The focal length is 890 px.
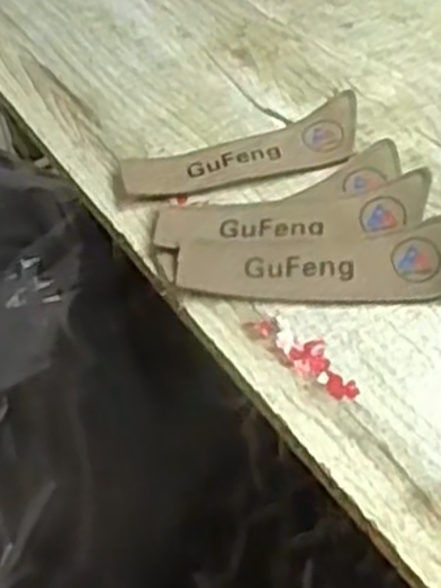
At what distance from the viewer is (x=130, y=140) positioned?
0.577 meters

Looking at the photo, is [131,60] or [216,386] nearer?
[131,60]

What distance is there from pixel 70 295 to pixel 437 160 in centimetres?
43.1

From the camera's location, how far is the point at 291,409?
43.7 cm

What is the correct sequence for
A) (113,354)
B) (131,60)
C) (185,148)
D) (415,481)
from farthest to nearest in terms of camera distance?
(113,354), (131,60), (185,148), (415,481)

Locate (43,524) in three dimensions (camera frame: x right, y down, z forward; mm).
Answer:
(-148, 190, 792)

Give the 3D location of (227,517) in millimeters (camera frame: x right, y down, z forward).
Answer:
(7, 200, 852)

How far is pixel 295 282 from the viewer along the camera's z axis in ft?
1.574

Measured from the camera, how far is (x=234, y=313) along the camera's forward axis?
0.475 metres

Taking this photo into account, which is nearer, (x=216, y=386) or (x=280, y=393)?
(x=280, y=393)

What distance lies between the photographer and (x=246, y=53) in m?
0.628

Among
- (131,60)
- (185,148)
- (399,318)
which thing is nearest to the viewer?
(399,318)

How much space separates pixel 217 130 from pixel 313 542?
1.464ft

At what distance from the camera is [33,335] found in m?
0.838

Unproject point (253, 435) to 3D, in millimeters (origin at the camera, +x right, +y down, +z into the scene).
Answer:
(32, 132, 880)

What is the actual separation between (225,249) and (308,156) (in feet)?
0.295

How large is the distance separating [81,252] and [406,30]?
16.26 inches

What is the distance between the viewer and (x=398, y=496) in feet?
1.323

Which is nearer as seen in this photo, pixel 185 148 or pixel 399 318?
pixel 399 318

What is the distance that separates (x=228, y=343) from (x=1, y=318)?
44.6cm

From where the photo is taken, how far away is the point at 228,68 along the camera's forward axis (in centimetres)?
62.0

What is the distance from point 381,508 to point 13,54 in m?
0.435

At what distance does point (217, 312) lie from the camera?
477 millimetres
